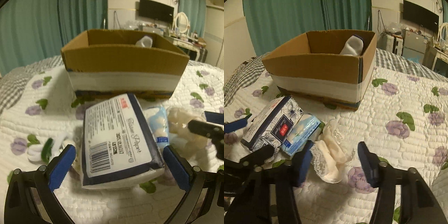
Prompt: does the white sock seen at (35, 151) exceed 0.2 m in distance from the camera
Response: no

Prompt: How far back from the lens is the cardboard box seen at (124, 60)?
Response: Its depth is about 0.145 m.

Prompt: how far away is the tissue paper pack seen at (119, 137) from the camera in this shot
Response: Looks like 0.103 m.

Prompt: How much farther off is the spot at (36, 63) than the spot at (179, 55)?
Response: 0.305 m, approximately.

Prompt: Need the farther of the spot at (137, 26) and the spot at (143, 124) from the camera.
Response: The spot at (137, 26), it's more distant.

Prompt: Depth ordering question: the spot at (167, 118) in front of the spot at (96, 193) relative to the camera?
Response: no

